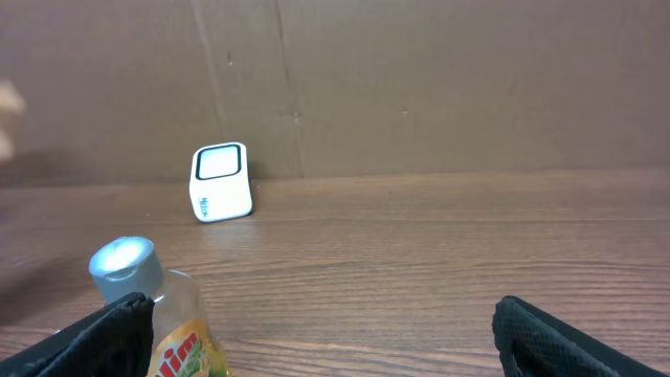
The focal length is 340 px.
The surface at (209, 76) lies at roughly 601 millimetres from the camera.
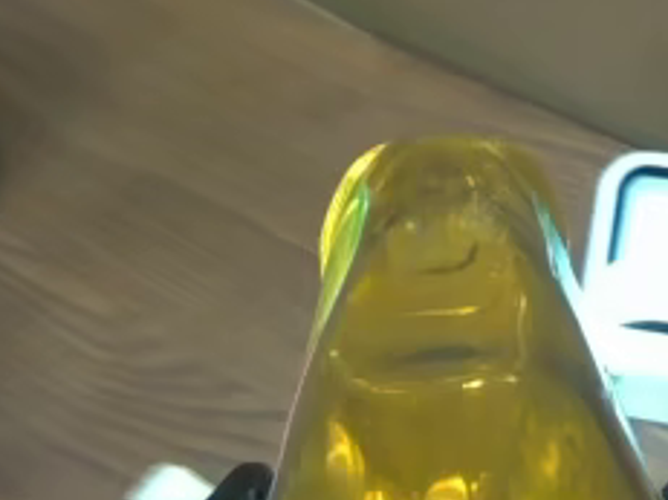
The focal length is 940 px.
The surface at (47, 397) lies at roughly 589 millimetres from the camera.
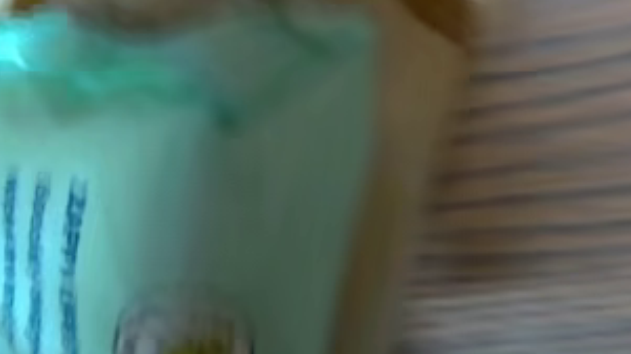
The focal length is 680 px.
The surface at (390, 279) lies at roughly 125 millimetres from the camera.
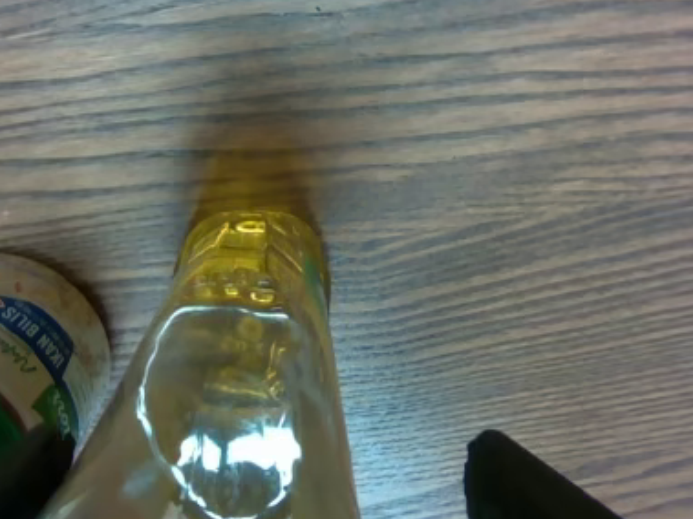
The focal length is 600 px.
The surface at (267, 110) lies at roughly 165 millimetres from the camera.
